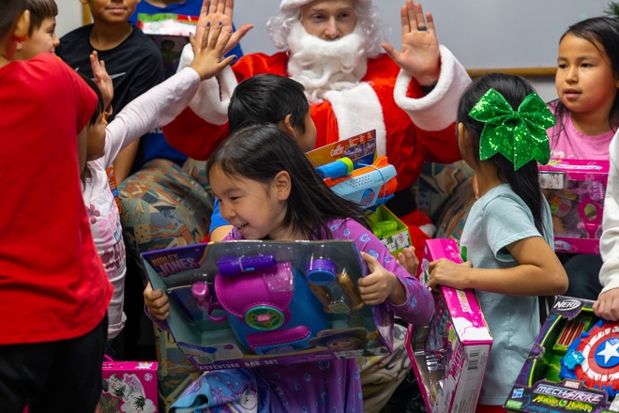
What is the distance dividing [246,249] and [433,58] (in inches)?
55.8

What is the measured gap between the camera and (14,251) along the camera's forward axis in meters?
1.80

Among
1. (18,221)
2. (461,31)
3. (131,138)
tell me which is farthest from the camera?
(461,31)

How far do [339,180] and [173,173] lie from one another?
1.06 meters

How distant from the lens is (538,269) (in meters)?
2.15

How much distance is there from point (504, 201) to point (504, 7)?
73.5 inches

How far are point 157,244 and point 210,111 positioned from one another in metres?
0.48

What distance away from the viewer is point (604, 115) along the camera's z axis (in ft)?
9.72

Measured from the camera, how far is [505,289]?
7.18ft

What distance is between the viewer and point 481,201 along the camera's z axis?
2.31 metres

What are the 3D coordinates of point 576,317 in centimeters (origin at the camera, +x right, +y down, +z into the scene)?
(57, 24, 209)

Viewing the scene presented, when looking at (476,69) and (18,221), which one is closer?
(18,221)

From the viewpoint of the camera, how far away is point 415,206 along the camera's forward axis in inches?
133

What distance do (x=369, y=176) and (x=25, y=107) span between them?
1.02 metres

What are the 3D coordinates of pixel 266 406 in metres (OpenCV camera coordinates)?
(-0.09, 0.45, 2.21)

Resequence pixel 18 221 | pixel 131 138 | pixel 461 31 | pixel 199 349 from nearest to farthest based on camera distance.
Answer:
1. pixel 18 221
2. pixel 199 349
3. pixel 131 138
4. pixel 461 31

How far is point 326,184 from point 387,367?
2.13 ft

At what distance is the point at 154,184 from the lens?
3302 millimetres

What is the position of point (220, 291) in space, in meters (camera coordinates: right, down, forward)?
(-0.18, 0.17, 2.04)

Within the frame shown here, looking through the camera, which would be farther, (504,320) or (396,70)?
(396,70)

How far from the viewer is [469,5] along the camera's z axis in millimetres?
3915

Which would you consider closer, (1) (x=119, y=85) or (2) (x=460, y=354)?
(2) (x=460, y=354)

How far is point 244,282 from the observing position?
2025 mm
